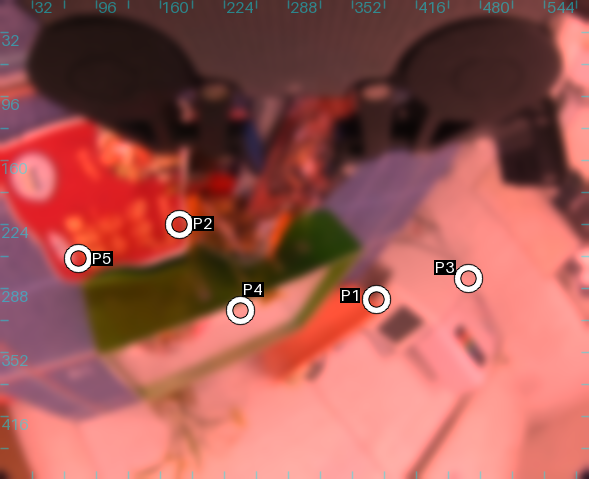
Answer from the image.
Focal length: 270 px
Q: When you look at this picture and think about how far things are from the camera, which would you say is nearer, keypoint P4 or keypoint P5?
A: Pretty sure it's keypoint P5.
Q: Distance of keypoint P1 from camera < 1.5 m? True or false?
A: true
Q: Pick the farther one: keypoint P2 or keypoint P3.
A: Keypoint P3 is further.
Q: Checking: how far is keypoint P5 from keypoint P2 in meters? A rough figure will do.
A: It comes to 0.08 m.
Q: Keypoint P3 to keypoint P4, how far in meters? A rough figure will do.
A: About 1.00 m.
